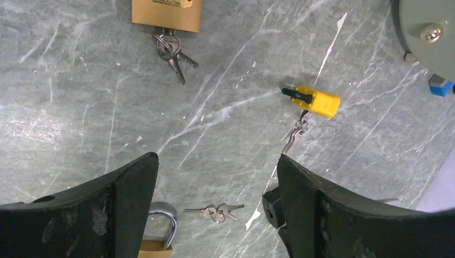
Judging by the image, how wide do you think the yellow padlock at 318,101 is?

Probably around 2.4 centimeters.

Please tell me the depth of the silver key at 225,209 as seen from the camera.

Approximately 31.4 centimeters.

what is distance between the black padlock at 272,205 and the yellow padlock at 318,101

It comes to 15.2 centimeters.

Okay, and how long is the yellow padlock at 318,101?

Best guess, 6.8 centimeters.

